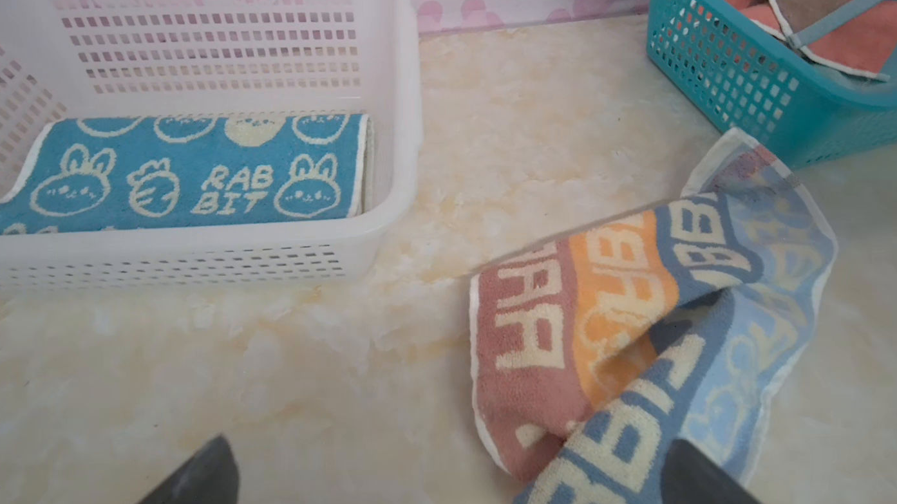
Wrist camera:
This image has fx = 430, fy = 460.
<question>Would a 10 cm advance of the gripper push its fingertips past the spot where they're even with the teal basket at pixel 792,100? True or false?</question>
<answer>False.</answer>
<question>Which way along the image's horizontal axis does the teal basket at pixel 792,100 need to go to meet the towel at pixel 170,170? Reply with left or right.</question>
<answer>Left.</answer>
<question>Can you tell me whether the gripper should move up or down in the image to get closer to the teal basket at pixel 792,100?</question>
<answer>Up.</answer>
